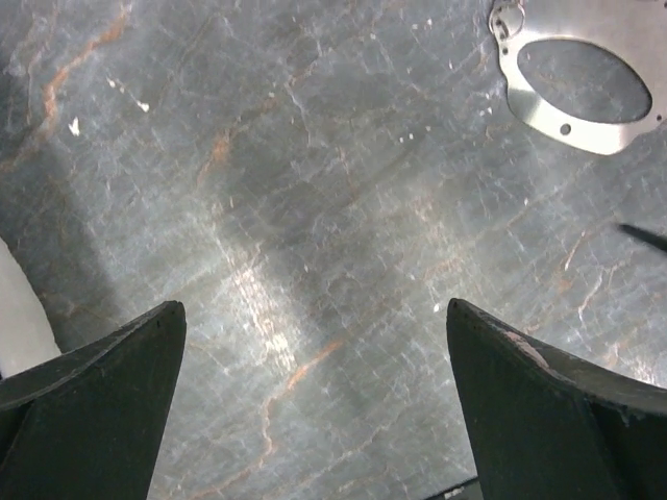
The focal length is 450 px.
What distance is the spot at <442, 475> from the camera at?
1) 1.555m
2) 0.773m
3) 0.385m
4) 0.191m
3
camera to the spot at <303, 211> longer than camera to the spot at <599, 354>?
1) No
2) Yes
1
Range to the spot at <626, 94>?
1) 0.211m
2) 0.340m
2
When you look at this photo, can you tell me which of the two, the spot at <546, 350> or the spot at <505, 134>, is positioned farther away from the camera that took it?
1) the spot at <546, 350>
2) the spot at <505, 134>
2
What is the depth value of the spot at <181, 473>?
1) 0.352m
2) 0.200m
1
